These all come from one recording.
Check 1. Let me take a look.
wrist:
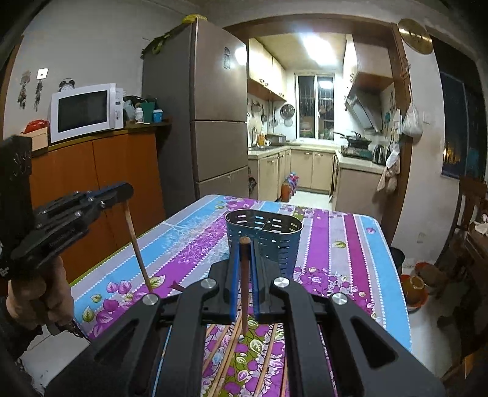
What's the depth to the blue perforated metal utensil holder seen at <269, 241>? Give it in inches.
Roughly 12.8in.
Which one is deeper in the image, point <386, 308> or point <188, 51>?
point <188, 51>
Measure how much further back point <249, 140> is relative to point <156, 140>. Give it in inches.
Roughly 64.1in.
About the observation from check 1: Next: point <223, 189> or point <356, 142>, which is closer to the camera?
Looks like point <223, 189>.
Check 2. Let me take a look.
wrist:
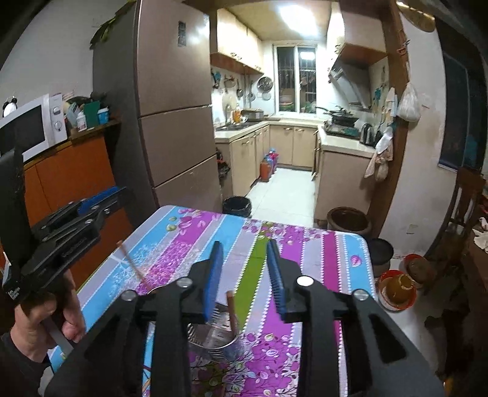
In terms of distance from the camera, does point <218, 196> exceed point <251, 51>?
nope
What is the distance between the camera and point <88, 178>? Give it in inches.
Roughly 26.7in.
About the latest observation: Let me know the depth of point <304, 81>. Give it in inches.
Point <304, 81> sits about 106.9in away.
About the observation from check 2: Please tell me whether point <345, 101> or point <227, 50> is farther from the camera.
Point <345, 101> is farther.
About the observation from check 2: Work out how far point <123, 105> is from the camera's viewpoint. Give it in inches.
About 27.2in from the camera.
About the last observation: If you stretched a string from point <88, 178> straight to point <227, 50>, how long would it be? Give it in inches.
Somewhere around 70.1in.
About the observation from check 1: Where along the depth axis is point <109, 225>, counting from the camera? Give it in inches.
Approximately 30.8in.
